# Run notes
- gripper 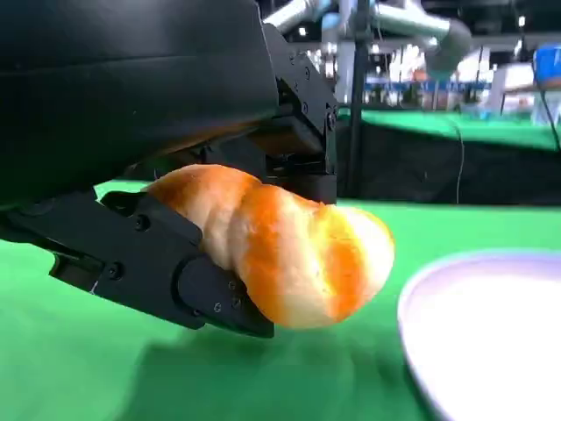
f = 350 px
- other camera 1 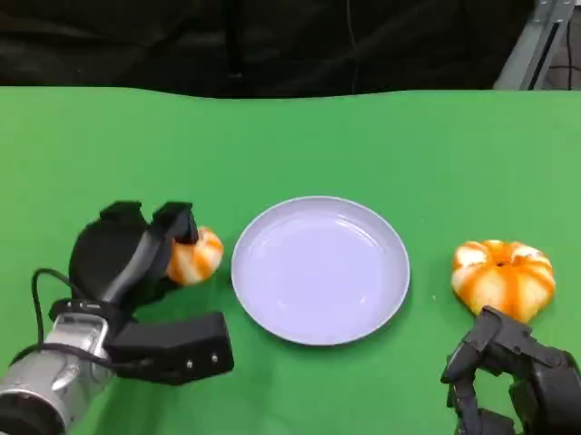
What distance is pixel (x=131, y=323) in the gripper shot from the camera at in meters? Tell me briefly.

About 0.193 meters from the camera.

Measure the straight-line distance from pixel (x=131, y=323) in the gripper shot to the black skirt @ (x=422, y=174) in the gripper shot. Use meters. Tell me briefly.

Estimated: 0.715 meters.

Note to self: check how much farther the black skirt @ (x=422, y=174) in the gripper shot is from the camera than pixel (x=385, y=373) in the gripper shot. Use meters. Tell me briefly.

0.618 meters.

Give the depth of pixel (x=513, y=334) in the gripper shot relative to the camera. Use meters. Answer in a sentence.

I'd estimate 0.175 meters.

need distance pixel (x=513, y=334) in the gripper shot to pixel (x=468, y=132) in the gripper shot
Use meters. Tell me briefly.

Around 0.656 meters, point to point.

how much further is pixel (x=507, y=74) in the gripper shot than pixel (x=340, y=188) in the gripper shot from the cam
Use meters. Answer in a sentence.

Pixel (x=507, y=74) in the gripper shot sits 0.814 meters further back.

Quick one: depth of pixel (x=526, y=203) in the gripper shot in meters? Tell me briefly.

Somewhere near 0.726 meters.

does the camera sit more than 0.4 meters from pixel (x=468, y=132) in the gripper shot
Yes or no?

Yes

